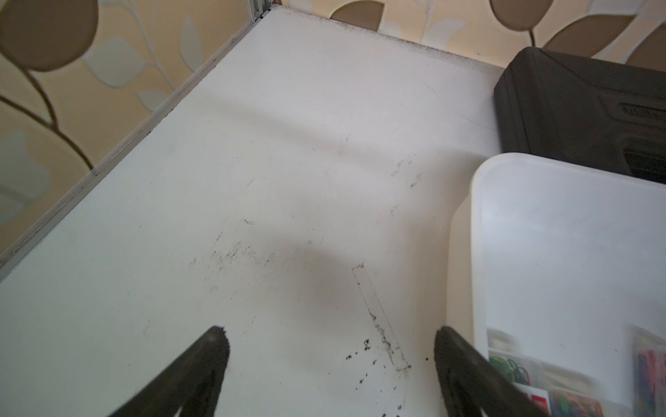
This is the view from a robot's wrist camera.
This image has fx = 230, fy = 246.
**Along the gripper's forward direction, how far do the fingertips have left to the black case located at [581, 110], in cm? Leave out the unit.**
19.3

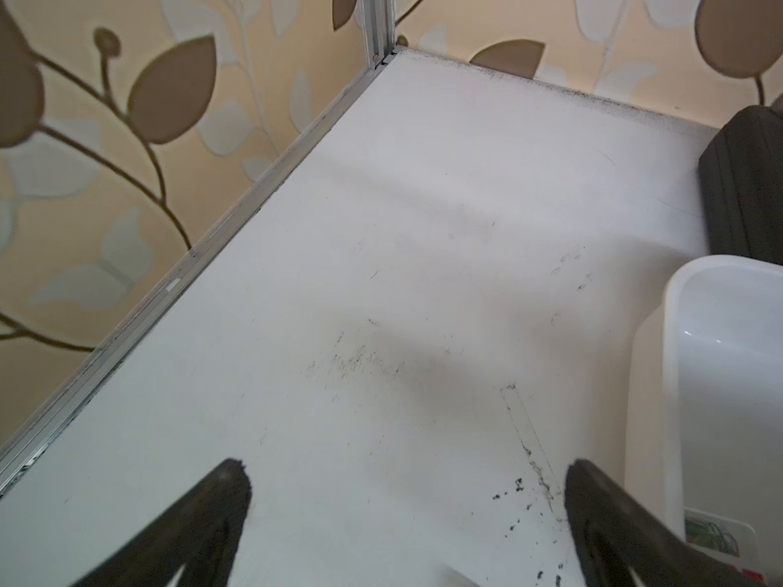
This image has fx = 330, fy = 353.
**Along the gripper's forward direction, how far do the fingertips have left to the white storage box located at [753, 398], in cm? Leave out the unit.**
11.5

